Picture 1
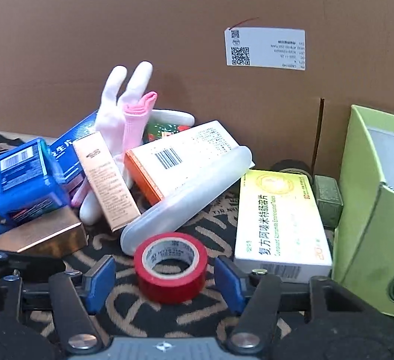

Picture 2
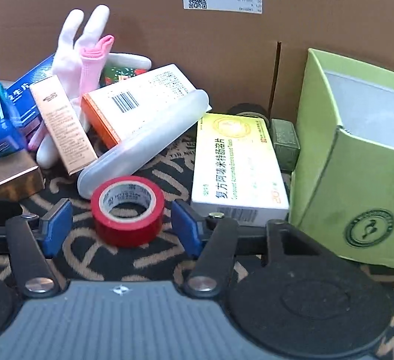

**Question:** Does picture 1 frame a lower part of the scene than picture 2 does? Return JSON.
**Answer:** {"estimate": "no"}

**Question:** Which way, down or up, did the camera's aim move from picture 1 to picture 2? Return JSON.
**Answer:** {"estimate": "down"}

